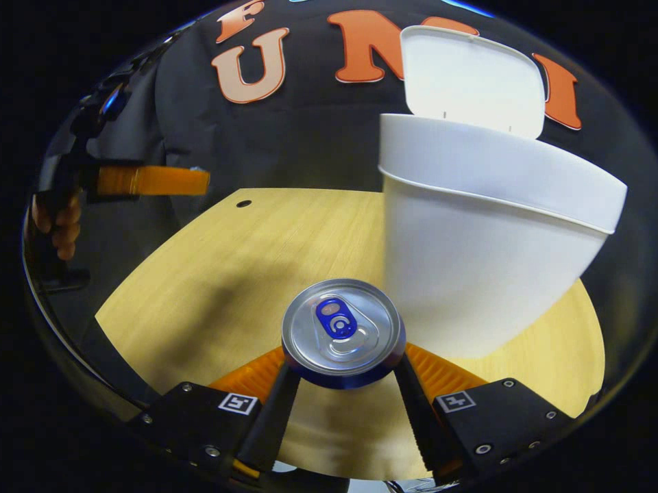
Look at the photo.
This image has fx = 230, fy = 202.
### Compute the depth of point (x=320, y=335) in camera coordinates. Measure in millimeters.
About 103 mm

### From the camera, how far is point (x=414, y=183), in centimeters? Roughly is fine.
About 12 cm

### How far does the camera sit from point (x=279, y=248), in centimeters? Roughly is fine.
About 43 cm

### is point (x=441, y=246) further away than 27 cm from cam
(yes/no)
No

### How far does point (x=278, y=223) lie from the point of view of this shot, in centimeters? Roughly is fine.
About 51 cm

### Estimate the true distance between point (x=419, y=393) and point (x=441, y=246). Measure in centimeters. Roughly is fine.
About 11 cm

